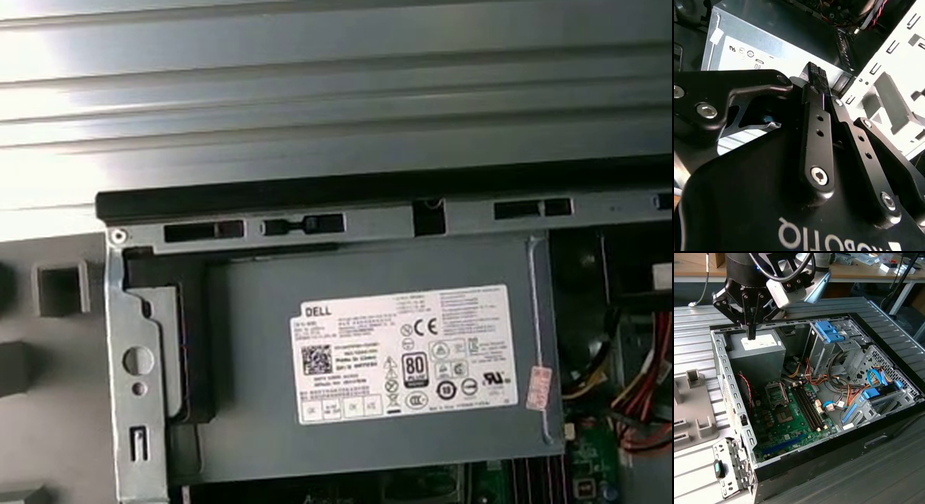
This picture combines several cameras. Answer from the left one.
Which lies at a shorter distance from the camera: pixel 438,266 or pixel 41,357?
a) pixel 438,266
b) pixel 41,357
a) pixel 438,266
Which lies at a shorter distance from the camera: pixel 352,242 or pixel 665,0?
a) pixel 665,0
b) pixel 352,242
b) pixel 352,242
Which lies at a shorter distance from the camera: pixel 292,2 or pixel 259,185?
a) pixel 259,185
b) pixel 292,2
a) pixel 259,185
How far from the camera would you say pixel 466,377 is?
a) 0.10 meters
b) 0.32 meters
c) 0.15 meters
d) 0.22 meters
d) 0.22 meters
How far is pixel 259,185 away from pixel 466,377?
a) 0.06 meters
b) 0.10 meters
b) 0.10 meters
